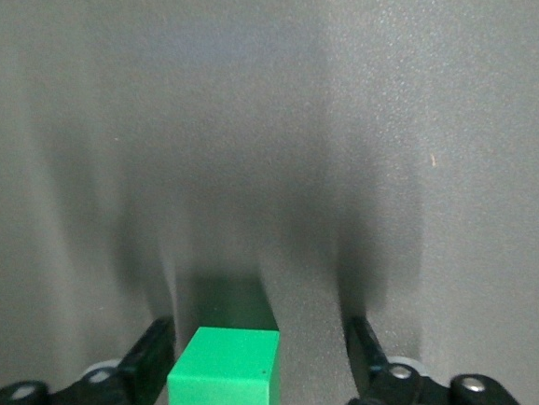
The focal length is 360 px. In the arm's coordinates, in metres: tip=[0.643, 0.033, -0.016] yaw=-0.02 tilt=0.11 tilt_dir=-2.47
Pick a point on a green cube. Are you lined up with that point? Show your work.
Green cube: pixel (227, 380)
Spot straight below the gripper: (260, 347)
Gap right in the image ≈ -0.005 m
Gap up in the image ≈ 0.013 m (as if seen from straight overhead; perspective puts the point's pixel below the landing spot)
Image right, in the arm's axes = (cos(yaw), sin(yaw)) = (cos(-0.02), sin(-0.02)) = (1.000, -0.020)
Image up, in the arm's axes = (-sin(yaw), cos(yaw)) = (0.020, 1.000)
Move = gap right × image right + gap up × image up = -0.005 × (1.000, -0.020) + 0.013 × (0.020, 1.000) = (-0.005, 0.013) m
New position = tip + move = (0.643, 0.033) + (-0.005, 0.013) = (0.638, 0.046) m
Length of the move = √((-0.005)² + 0.013²) = 0.014 m
Lined up (within 0.02 m)? 0.014 < 0.02, so yes
